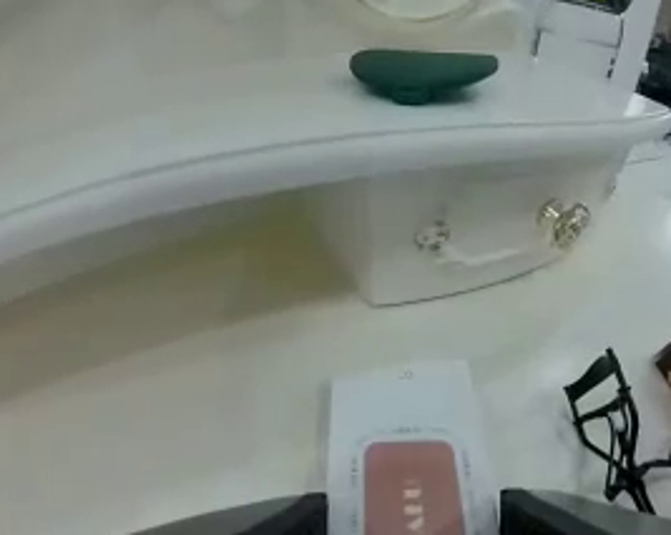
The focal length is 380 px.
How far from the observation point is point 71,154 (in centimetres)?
11.1

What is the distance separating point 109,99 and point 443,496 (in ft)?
0.671

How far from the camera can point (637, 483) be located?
0.086 meters

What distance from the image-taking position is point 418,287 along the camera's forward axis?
169mm

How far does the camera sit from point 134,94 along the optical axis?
0.531 ft

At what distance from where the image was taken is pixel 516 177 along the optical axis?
14.3 centimetres

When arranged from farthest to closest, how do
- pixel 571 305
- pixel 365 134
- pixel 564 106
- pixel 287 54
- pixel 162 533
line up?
pixel 287 54 > pixel 571 305 > pixel 564 106 > pixel 365 134 > pixel 162 533

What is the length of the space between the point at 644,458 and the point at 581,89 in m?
0.184

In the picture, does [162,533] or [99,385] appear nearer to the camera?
[162,533]

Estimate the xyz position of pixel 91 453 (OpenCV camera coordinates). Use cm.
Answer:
(-9.8, 6.9, 13.0)

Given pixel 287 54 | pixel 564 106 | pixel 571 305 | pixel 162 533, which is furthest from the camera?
pixel 287 54

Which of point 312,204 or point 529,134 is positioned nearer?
point 529,134

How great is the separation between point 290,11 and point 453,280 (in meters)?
0.160

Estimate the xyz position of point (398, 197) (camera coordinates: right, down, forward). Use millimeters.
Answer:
(23, -26, 139)

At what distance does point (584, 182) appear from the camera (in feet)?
0.507

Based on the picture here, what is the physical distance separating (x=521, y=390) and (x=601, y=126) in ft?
0.373

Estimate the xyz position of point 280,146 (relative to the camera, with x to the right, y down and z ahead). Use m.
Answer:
(-0.015, -0.032, 0.102)

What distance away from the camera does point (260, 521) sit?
0.242 ft

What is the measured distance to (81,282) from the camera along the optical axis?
20.9 cm

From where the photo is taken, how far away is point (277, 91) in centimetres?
14.2

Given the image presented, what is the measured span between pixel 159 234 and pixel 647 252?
0.312 meters

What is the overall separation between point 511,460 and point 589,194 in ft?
0.450

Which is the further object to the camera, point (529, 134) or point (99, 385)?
point (99, 385)
